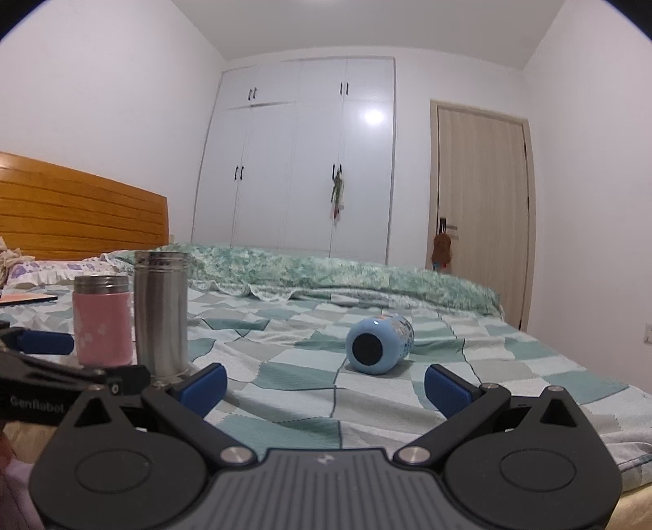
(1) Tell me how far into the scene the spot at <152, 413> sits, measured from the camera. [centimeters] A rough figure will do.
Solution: 7
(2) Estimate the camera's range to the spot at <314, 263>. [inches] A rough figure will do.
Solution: 47
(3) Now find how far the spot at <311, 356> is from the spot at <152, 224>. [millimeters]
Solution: 1947
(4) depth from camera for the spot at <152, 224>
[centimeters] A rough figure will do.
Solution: 186
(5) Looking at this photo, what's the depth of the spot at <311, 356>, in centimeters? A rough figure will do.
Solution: 46
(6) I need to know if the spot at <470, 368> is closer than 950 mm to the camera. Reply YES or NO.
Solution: YES
